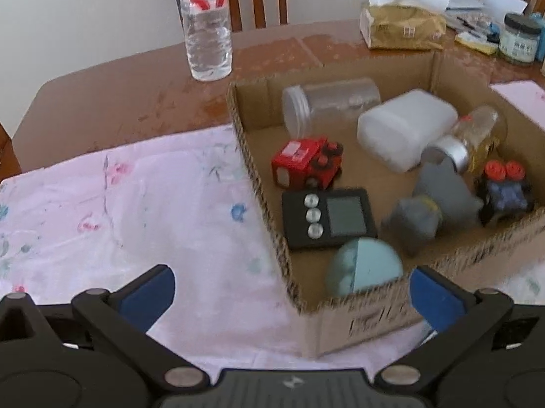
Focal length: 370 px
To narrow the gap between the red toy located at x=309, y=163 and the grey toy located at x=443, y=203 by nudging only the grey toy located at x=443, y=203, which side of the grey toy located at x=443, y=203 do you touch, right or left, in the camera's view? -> right
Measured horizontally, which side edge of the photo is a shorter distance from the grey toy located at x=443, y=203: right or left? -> right
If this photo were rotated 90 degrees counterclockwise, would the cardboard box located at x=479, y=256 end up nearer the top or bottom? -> top
